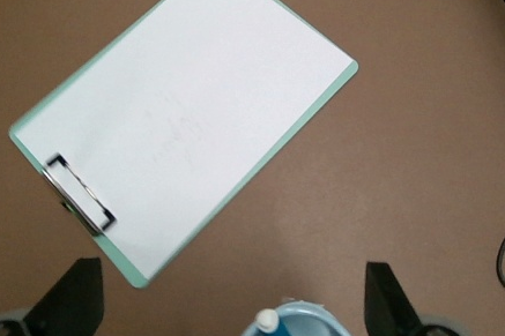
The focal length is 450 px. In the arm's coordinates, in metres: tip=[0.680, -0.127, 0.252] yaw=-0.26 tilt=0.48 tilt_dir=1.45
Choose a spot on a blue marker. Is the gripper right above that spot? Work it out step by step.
Blue marker: pixel (276, 333)
Going straight down, the gripper lands at: (274, 275)
Gap right in the picture ≈ 0.006 m
Gap up in the picture ≈ -0.037 m
Picture right, in the arm's axes = (cos(yaw), sin(yaw)) = (cos(-0.26), sin(-0.26)) = (0.966, -0.257)
Picture up, in the arm's axes = (-sin(yaw), cos(yaw)) = (0.257, 0.966)
Move = gap right × picture right + gap up × picture up = 0.006 × (0.966, -0.257) + (-0.037) × (0.257, 0.966) = (-0.004, -0.037) m
New position = tip + move = (0.680, -0.127) + (-0.004, -0.037) = (0.676, -0.164) m
Distance to move = √((-0.004)² + (-0.037)²) = 0.037 m
Lined up (within 0.02 m)? 0.037 ≥ 0.02, so no
